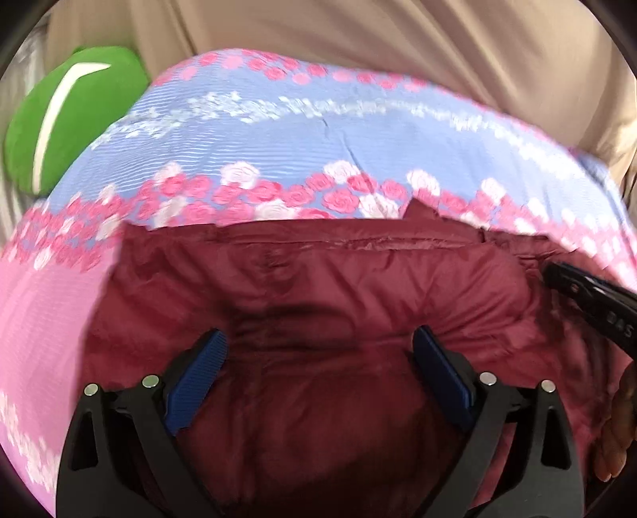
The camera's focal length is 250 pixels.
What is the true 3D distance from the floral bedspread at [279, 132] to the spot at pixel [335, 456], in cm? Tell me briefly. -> Roughly 29.1 cm.
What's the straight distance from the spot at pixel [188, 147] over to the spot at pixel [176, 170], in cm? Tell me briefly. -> approx 4.0 cm
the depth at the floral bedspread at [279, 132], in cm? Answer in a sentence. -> The depth is 25.1 cm.
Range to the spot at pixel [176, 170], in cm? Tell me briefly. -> Estimated at 21.0 cm.
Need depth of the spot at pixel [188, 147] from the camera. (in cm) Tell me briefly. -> Depth: 22.9 cm.
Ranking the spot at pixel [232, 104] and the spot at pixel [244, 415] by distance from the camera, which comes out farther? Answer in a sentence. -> The more distant is the spot at pixel [232, 104].
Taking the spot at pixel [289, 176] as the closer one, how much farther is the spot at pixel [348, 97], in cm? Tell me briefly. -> by 7.8 cm
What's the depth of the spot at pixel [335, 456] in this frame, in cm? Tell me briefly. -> Maybe 7.8 cm.
